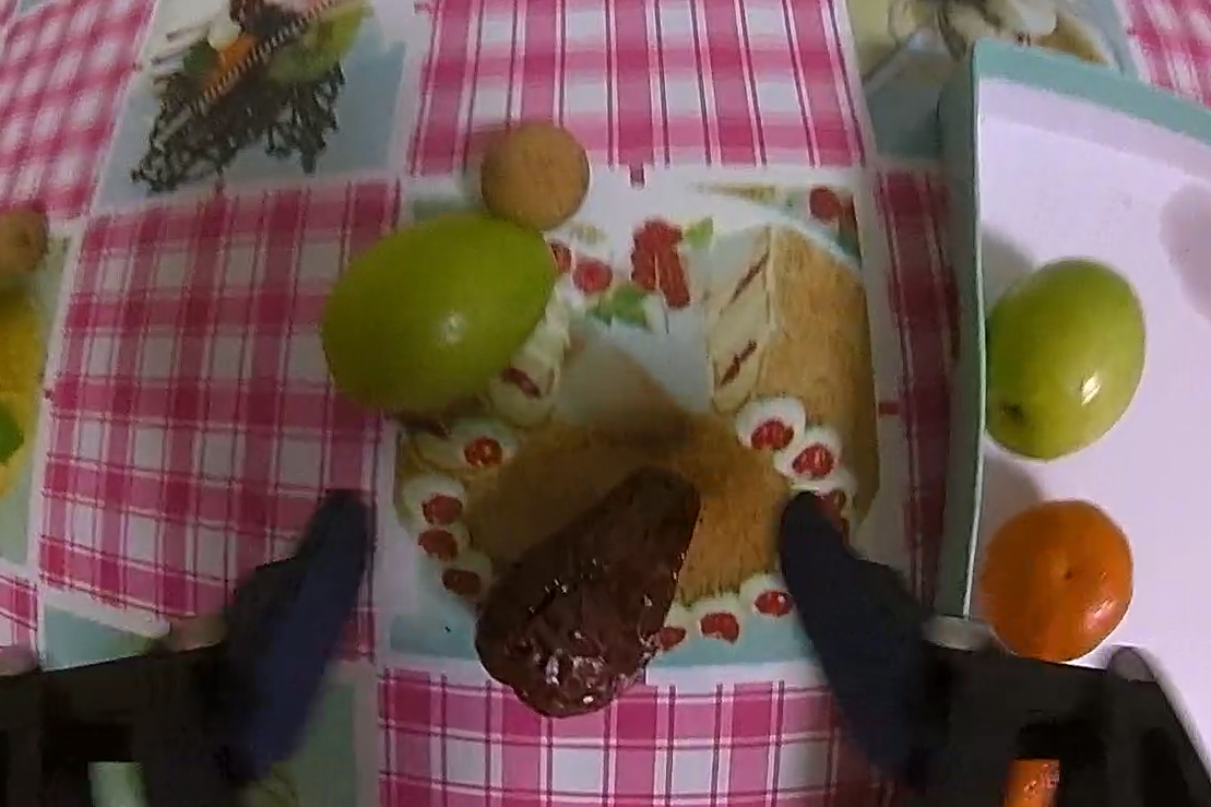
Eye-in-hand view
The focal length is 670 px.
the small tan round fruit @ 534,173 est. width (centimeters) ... 2.5
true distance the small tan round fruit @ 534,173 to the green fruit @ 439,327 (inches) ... 1.6
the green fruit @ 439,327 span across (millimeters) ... 37
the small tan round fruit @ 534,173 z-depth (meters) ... 0.142
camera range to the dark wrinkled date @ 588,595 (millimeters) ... 111
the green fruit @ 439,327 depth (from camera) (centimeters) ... 12.4
